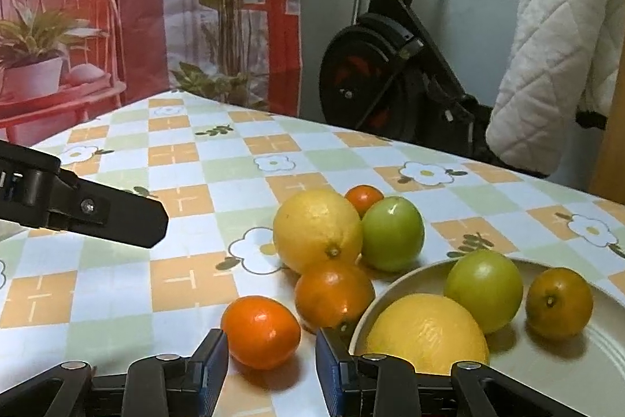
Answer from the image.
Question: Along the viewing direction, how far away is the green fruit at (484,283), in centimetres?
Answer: 21 centimetres.

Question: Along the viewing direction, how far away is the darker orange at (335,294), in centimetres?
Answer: 22 centimetres.

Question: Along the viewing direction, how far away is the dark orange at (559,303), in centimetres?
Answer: 20 centimetres.

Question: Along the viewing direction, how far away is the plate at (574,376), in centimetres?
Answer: 19 centimetres.

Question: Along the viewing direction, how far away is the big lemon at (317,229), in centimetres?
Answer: 25 centimetres.

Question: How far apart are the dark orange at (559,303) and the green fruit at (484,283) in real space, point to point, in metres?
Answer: 0.05 metres.

